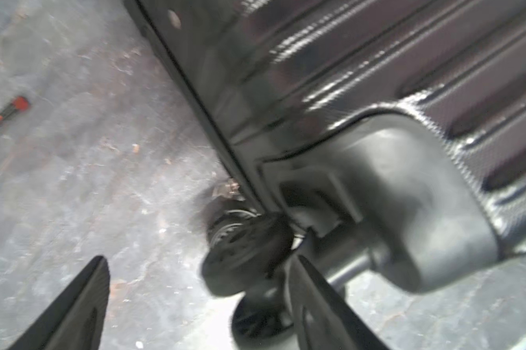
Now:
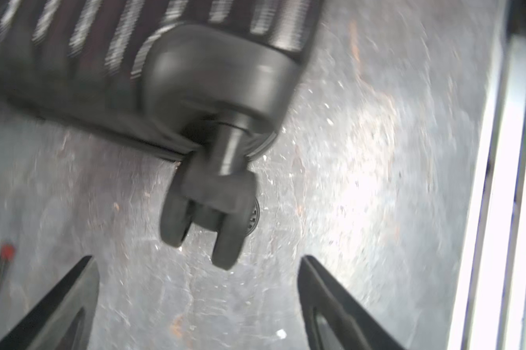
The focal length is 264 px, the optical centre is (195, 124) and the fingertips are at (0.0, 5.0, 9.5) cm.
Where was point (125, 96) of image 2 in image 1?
[296, 135]
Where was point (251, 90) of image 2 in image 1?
[423, 236]
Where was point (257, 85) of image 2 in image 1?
[431, 235]
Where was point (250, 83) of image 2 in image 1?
[426, 228]
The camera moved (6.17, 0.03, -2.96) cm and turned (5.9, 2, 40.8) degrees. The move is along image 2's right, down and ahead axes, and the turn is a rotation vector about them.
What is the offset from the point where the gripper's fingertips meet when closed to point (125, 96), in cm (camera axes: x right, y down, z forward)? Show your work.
In image 1: (296, 135)
Lens distortion: small
With the camera's turn undone = (296, 135) rotated by (-5.9, -2, -40.8) degrees = (278, 95)
Parallax in x = 278 - 125 = 153 px
Pixels from centre = 278 - 195 = 83 px
Depth = (focal length * move right - pixels from centre * move ahead) / parallax = (264 * 6.17 - 83 * (-2.96)) / 153 = (1628.88 - (-245.68)) / 153 = 1874.56 / 153 = 12.3 cm
Right of the camera = (x - centre x) * depth / focal length = (125 - 195) * 12.3 / 264 = -3.3 cm
Down from the camera = (y - centre y) * depth / focal length = (96 - 124) * 12.3 / 264 = -1.3 cm
From the fingertips = (right, down, depth) - fingertips = (-3.3, -1.3, 12.3) - (0.0, 5.0, 9.5) = (-3.3, -6.3, 2.8) cm
Between the fingers? no
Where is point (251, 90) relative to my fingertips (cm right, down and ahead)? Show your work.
In image 1: (423, 236)
Lens distortion: small
With the camera's turn undone = (423, 236) rotated by (-5.9, -2, -40.8) degrees = (437, 89)
Parallax in x = 437 - 251 = 186 px
Pixels from centre = 437 - 195 = 242 px
Depth = (focal length * move right - pixels from centre * move ahead) / parallax = (264 * 6.17 - 242 * (-2.96)) / 186 = (1628.88 - (-716.32)) / 186 = 2345.2 / 186 = 12.6 cm
Right of the camera = (x - centre x) * depth / focal length = (251 - 195) * 12.6 / 264 = 2.7 cm
Down from the camera = (y - centre y) * depth / focal length = (90 - 124) * 12.6 / 264 = -1.6 cm
From the fingertips = (right, down, depth) - fingertips = (2.7, -1.6, 12.6) - (0.0, 5.0, 9.5) = (2.7, -6.6, 3.1) cm
Between the fingers? no
